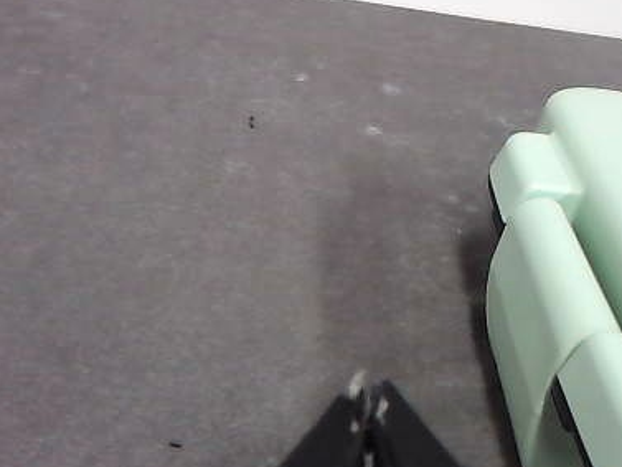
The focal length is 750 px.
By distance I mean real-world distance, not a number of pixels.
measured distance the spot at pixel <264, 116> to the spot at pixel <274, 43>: 12.7 cm.
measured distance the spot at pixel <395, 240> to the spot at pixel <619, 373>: 18.1 cm.
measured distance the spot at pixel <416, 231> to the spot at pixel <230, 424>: 15.5 cm.
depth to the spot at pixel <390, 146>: 45.2 cm.
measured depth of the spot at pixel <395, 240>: 36.8 cm.
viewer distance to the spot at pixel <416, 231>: 37.6 cm.
